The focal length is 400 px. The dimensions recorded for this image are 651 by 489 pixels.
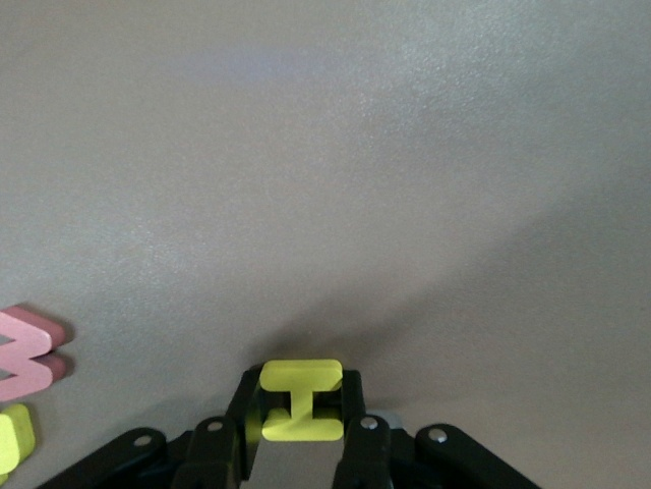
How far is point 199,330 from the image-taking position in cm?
15.6

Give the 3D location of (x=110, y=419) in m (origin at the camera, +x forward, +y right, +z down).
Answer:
(0.161, -0.090, 0.071)

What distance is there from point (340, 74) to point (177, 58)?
0.061 m

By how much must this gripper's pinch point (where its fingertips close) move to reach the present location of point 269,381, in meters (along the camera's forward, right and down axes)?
(-0.019, -0.011, -0.010)

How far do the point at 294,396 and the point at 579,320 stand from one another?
0.113 meters

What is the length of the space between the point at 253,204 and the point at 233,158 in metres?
0.019

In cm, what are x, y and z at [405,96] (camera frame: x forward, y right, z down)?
(14.4, 2.9, -5.5)

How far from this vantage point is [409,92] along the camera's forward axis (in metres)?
0.144

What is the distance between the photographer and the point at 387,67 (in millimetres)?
143

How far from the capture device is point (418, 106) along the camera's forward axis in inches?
5.68

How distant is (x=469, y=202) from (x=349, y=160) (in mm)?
48

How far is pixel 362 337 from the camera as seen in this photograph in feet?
0.507

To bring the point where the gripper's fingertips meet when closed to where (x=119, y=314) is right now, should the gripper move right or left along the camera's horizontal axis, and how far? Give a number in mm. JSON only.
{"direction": "left", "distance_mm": 72}

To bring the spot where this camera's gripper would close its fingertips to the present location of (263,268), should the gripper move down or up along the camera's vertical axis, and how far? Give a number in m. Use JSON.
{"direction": "up", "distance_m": 0.051}

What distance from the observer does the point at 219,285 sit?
0.154 meters

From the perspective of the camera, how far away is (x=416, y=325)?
154 mm

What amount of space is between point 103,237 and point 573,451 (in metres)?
0.206

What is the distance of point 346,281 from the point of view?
0.152 metres

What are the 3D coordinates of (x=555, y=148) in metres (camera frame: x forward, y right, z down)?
(0.145, 0.085, -0.036)

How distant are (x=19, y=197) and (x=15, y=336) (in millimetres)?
54

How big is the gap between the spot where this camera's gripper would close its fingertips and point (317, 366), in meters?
0.023

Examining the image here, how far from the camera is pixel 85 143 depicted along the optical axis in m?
0.149
